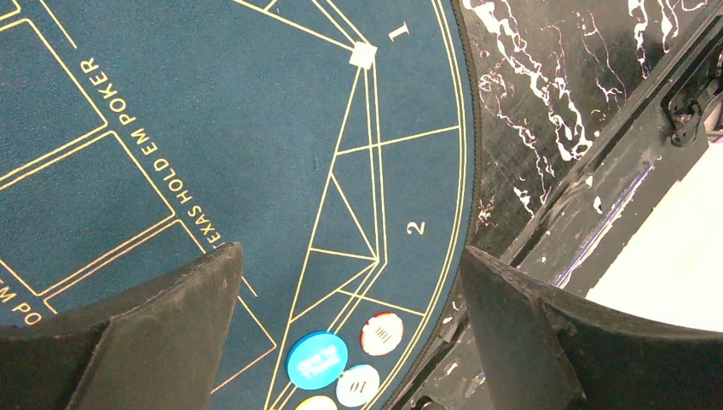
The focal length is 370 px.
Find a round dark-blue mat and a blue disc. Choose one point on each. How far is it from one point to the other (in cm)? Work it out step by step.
Round dark-blue mat: at (170, 128), depth ≈ 22.0 cm
Blue disc: at (317, 360), depth ≈ 29.4 cm
Offset in the image plane ≈ 18.7 cm
Depth offset = 29.4 - 22.0 = 7.4 cm
Distance = sqrt(offset in the image plane^2 + depth offset^2) = sqrt(18.7^2 + 7.4^2) = 20.1 cm
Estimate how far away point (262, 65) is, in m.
0.232
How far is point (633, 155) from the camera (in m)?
0.413
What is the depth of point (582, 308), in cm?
8.3
